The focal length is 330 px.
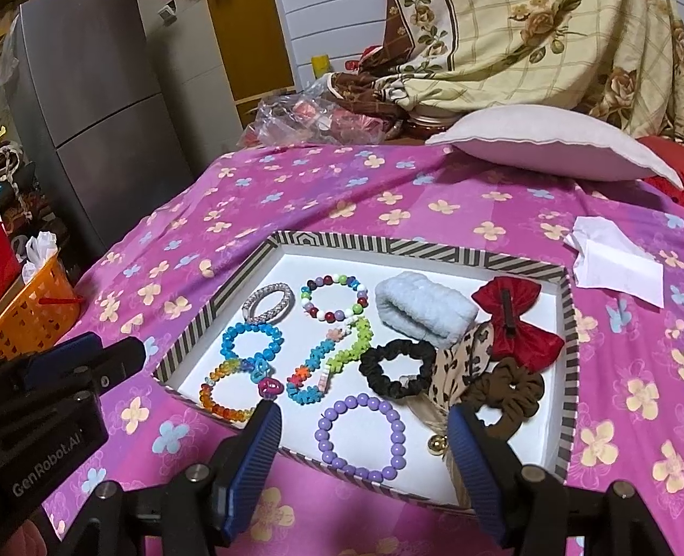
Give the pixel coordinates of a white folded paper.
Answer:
[616,266]

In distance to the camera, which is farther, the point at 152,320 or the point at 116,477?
the point at 152,320

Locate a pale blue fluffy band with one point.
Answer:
(425, 311)

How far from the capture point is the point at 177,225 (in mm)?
616

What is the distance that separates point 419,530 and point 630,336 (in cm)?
25.3

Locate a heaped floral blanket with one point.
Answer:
(532, 34)

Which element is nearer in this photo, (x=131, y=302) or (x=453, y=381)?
(x=453, y=381)

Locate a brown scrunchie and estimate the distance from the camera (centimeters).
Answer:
(508, 391), 19.3 centimeters

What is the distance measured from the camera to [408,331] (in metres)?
0.272

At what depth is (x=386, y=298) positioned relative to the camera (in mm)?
274

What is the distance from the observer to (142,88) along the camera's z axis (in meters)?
1.033

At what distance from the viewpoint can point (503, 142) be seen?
0.411 meters

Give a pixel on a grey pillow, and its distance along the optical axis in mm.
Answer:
(548, 139), 381 mm

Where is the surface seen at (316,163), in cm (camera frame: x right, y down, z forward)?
(-5.9, -25.5, 70.0)

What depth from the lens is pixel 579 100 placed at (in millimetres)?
630

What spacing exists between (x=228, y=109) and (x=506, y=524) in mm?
1712

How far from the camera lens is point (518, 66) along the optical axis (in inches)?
26.19

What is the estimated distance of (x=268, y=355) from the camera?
0.289m

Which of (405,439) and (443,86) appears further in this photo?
(443,86)

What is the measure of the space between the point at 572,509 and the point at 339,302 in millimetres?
289

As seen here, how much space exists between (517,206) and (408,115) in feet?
1.757

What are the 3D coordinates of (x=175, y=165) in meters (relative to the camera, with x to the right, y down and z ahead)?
(-0.755, -0.530, 1.311)

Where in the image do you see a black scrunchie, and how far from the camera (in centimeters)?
[397, 368], 25.8 centimeters
